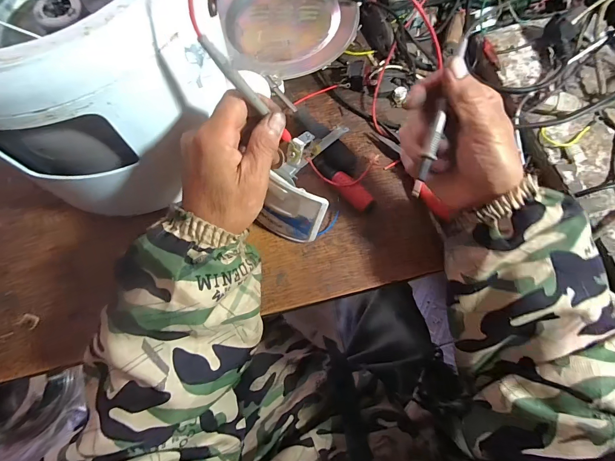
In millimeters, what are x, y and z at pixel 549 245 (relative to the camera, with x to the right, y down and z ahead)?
(204, 13, 278)

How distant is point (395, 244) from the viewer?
37.6 cm

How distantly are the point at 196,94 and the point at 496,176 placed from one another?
262 mm

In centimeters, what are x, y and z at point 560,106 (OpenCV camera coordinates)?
(29.6, -14.5, 38.5)

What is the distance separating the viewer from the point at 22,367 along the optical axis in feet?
1.087

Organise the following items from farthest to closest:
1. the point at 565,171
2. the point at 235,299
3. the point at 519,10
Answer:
the point at 519,10
the point at 565,171
the point at 235,299

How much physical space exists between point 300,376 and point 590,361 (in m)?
0.426

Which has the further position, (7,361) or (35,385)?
(35,385)

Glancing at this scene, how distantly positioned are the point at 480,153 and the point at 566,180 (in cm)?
19.7

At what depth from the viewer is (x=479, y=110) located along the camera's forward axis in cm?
24.7

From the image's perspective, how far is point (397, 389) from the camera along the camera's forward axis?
549 millimetres

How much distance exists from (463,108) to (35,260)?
1.482ft

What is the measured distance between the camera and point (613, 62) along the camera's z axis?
43.3 centimetres

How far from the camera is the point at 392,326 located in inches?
25.04

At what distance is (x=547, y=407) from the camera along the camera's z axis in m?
0.295

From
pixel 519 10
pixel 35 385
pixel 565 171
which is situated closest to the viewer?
pixel 565 171

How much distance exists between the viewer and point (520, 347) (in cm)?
31.5

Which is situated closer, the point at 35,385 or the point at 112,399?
the point at 112,399

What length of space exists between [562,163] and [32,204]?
0.606 meters

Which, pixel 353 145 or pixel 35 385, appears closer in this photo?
pixel 353 145

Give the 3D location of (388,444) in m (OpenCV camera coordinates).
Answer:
(0.112, 0.296, 0.458)

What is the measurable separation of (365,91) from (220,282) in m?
0.329

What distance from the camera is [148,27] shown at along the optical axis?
22.5 centimetres
